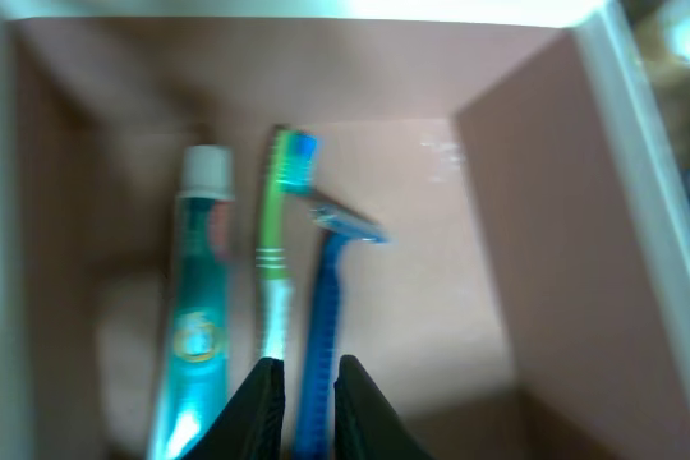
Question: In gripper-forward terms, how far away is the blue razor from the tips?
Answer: 0.106 metres.

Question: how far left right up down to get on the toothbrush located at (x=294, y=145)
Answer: Left 0.002 metres; up 0.023 metres.

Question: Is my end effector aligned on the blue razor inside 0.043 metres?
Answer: Yes.

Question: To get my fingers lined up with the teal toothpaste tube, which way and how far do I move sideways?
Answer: Left 0.039 metres.

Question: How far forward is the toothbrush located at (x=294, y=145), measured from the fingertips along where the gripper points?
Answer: 0.120 metres.

